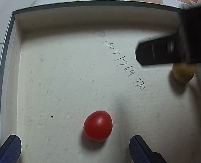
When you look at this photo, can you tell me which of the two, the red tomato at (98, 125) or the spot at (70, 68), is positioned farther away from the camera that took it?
The spot at (70, 68).
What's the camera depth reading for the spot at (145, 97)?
Approx. 144 mm.
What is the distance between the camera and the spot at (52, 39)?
Approx. 159 mm.
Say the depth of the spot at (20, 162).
Approx. 111 mm.
